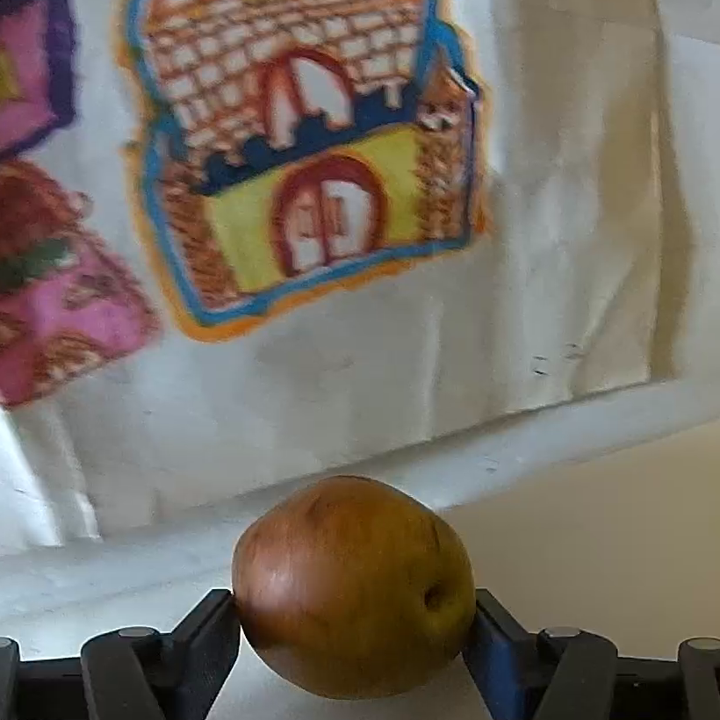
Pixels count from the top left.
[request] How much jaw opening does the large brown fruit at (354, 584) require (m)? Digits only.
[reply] 0.043
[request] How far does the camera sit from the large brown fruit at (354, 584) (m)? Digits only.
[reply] 0.111
